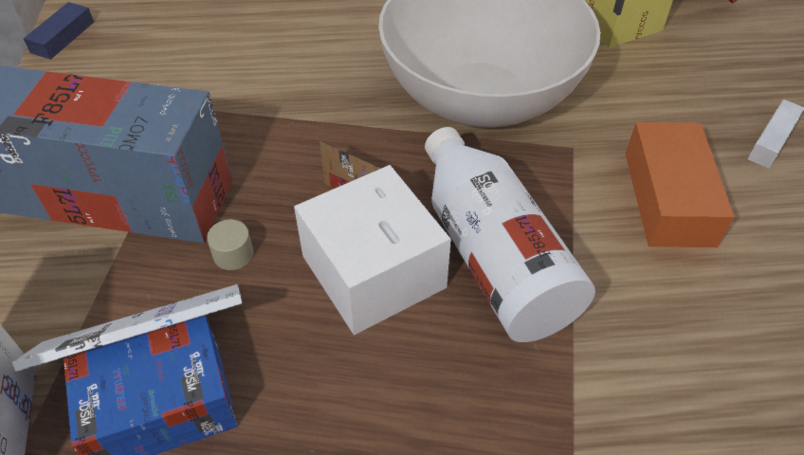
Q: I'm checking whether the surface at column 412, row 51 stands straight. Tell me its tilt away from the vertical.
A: 40 deg.
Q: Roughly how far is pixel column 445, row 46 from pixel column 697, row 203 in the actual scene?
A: 29 centimeters.
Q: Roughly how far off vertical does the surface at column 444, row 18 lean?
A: 32 deg.
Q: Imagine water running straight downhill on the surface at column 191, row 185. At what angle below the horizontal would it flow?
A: 90 deg.
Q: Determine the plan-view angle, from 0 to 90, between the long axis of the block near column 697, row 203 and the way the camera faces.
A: 1 deg.
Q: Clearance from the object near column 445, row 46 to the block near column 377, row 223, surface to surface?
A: 8 centimeters.
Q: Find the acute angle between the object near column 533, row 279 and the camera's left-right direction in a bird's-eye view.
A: 67 deg.
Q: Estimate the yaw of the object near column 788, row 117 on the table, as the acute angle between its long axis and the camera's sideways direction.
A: 53 deg.
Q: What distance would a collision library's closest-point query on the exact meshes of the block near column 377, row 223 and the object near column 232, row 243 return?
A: 4 centimeters.
